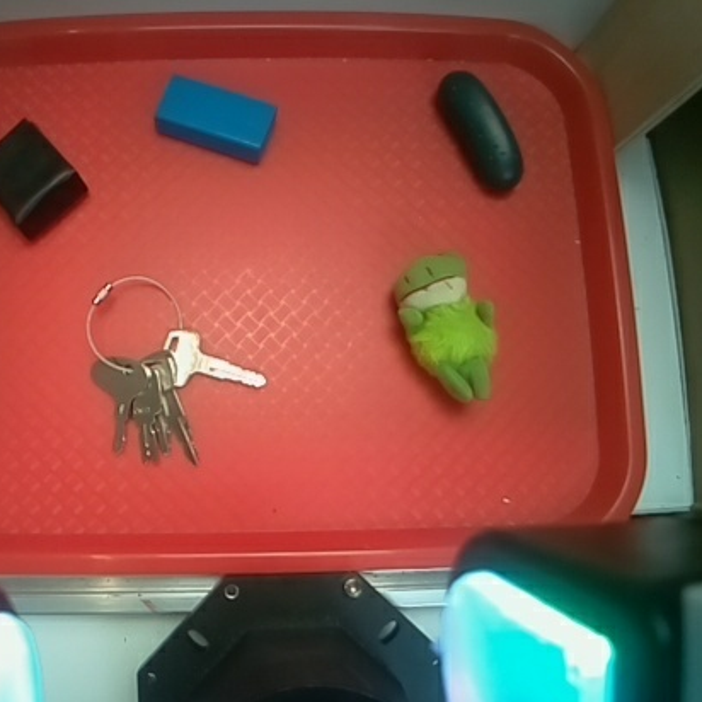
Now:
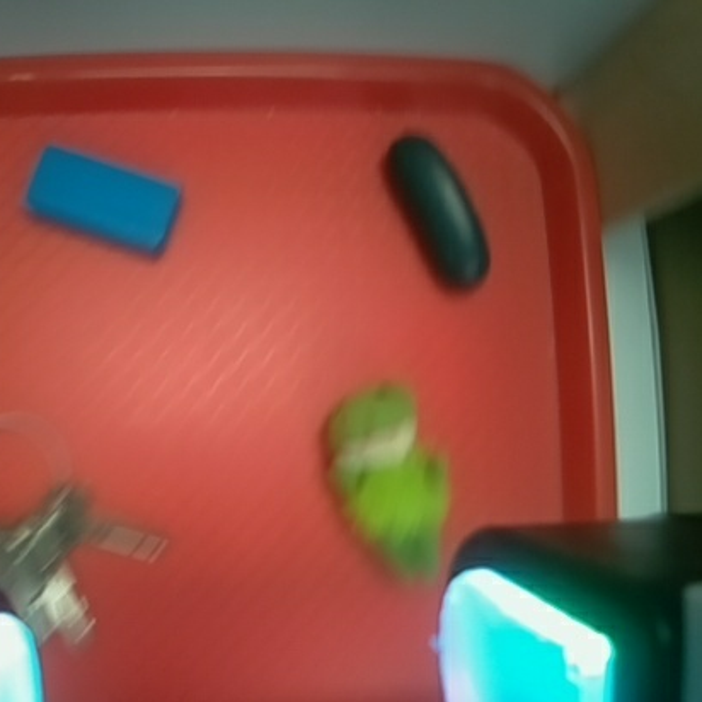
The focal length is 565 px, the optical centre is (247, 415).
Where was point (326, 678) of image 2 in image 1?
[392, 506]
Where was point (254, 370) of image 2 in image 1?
[333, 250]
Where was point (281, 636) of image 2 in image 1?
[354, 466]
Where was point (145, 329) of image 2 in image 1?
[246, 216]
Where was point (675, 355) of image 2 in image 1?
[682, 251]
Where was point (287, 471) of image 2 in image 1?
[359, 330]
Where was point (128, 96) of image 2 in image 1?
[236, 44]
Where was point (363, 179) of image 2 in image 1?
[419, 109]
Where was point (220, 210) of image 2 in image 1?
[306, 129]
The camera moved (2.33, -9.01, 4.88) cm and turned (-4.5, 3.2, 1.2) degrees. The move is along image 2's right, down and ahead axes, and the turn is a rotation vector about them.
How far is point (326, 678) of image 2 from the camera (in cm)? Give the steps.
Same point in image 1: (392, 506)
Lens distortion: small
Without the rotation = (392, 506) rotated by (4.5, -3.2, -1.2) degrees = (359, 457)
Shift in y = 457 - 678 = -221 px
Pixels from centre = 457 - 415 = 42 px
Depth = (focal length × move down - pixels from centre × move ahead) / shift = (565 × (-9.01) - 42 × 4.88) / (-221) = (-5090.65 - 204.96) / (-221) = -5295.61 / (-221) = 24.0 cm
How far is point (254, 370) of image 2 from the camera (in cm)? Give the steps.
Same point in image 1: (333, 250)
Lens distortion: small
Without the rotation = (333, 250) rotated by (4.5, -3.2, -1.2) degrees = (299, 200)
Shift in y = 200 - 370 = -170 px
Pixels from centre = 200 - 415 = -215 px
Depth = (focal length × move down - pixels from centre × move ahead) / shift = (565 × (-9.01) - (-215) × 4.88) / (-170) = (-5090.65 - (-1049.2)) / (-170) = -4041.45 / (-170) = 23.8 cm
